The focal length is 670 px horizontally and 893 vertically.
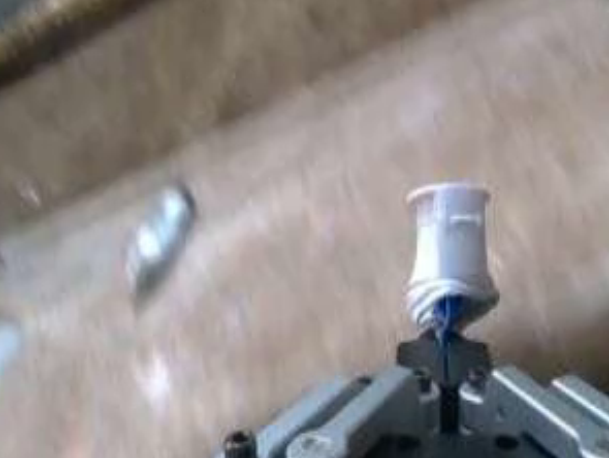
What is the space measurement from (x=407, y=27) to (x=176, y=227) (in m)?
0.266

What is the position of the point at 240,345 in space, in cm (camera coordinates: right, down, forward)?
(-3.8, 5.3, 43.8)

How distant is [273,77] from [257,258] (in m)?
0.250

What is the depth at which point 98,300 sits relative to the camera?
0.608 m

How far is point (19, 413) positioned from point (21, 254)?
0.317 metres

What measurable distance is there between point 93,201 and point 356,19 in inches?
14.11

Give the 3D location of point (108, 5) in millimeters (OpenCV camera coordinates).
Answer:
(-203, -178, 729)

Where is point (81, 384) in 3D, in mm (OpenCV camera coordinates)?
(-154, 80, 512)

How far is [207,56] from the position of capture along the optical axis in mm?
731

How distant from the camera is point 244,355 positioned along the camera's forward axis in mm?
427

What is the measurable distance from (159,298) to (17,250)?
36.2 cm

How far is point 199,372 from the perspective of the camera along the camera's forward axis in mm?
439

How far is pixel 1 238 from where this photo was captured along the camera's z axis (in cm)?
89.8

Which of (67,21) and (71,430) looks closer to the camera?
(71,430)

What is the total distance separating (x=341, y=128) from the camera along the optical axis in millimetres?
601

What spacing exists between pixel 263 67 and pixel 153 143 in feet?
0.503

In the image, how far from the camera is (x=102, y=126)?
79.7 centimetres

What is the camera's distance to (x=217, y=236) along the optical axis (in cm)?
57.5

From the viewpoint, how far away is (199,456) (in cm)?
37.8

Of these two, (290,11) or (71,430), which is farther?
(290,11)
